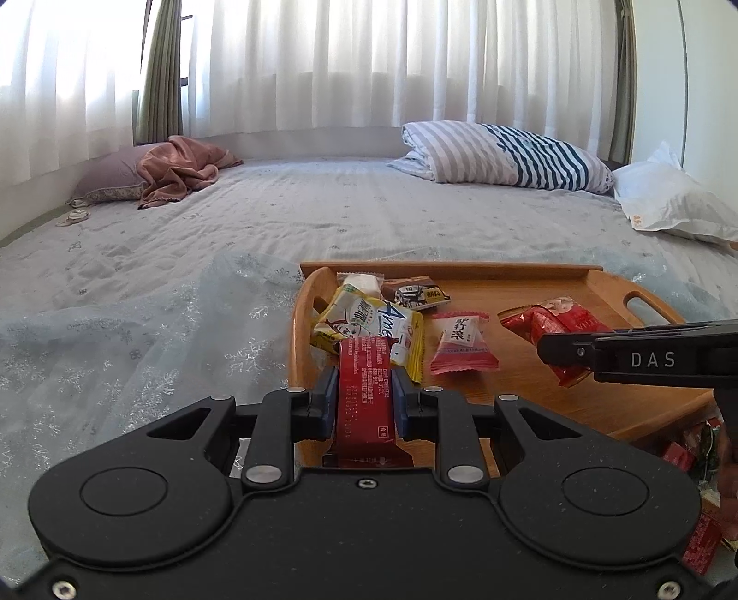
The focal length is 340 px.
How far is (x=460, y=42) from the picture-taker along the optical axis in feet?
4.023

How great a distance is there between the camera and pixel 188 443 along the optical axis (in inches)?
2.58

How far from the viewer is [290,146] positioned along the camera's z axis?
143.5 centimetres

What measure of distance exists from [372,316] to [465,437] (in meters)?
0.184

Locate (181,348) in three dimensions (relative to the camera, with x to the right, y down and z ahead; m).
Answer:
(-0.133, 0.041, 0.220)

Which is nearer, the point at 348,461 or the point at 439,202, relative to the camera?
the point at 348,461

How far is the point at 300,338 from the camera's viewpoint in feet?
0.688

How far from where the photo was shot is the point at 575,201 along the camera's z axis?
3.063 ft

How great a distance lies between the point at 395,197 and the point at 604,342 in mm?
683

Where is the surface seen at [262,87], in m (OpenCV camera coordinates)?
(-0.466, -0.904, 1.286)

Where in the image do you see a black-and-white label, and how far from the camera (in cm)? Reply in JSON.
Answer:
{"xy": [418, 293], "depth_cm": 29.5}

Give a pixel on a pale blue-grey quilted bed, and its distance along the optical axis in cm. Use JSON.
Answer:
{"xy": [277, 217], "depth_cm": 58.7}

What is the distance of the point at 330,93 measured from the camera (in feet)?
4.366

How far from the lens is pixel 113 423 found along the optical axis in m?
0.148

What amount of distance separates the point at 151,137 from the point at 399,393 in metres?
1.498

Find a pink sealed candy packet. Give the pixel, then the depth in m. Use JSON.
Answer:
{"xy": [461, 344], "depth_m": 0.224}

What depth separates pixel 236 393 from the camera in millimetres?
208

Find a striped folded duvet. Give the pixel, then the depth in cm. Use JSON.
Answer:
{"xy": [508, 157], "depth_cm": 105.8}

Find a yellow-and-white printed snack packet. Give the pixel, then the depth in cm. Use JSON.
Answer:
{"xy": [369, 323], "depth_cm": 24.8}

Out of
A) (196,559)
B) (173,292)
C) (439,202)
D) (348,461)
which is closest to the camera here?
(196,559)

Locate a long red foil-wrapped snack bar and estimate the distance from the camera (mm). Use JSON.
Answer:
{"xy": [367, 397], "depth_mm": 138}

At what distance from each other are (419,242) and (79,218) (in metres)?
0.846
